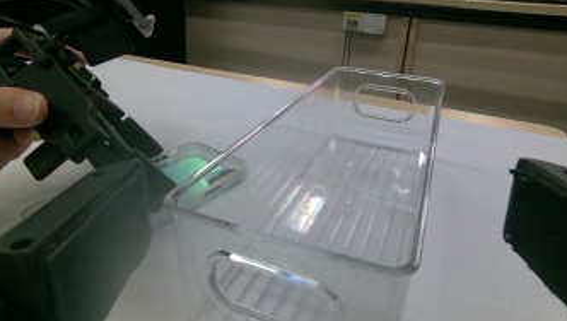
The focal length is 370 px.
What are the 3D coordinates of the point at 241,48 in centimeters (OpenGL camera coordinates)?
(-19.4, 52.5, -172.6)

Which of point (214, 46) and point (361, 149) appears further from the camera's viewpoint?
point (214, 46)

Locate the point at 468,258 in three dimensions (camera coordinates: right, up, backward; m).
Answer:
(0.115, -0.061, -0.229)

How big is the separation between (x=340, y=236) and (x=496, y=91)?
1447 millimetres

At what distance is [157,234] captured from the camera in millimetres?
244

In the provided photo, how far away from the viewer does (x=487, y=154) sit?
0.353 m

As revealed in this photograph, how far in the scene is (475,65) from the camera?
139.7cm

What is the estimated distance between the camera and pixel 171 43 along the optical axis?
1.432 m

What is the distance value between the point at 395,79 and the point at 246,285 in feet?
0.737

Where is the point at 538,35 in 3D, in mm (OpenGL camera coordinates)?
(911, 448, -1273)

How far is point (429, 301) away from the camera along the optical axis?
20.0cm

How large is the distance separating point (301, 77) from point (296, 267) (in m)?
1.595

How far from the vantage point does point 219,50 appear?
1775 millimetres

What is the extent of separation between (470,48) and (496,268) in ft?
4.554

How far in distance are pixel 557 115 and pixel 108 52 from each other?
63.68 inches

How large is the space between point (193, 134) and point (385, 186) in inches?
7.94

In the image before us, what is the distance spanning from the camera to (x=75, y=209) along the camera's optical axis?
0.065 m

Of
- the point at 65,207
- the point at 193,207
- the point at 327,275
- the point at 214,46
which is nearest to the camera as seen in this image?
the point at 65,207

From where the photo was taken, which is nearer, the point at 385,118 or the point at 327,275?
the point at 327,275

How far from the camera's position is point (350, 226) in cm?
25.5

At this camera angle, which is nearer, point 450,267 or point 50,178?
point 450,267

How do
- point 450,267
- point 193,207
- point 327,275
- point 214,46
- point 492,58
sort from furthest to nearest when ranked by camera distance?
point 214,46
point 492,58
point 450,267
point 193,207
point 327,275

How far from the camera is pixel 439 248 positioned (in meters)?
0.236
